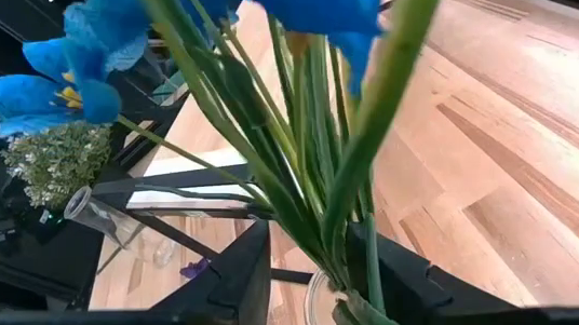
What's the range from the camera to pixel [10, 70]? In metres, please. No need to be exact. 2.5m
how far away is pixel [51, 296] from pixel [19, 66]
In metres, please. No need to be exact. 1.7m
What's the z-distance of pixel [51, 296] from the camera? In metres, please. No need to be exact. 2.4m
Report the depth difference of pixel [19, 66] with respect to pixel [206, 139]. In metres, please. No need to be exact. 2.2m
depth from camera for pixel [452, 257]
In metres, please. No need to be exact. 0.3m
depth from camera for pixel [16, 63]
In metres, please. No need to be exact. 2.4m
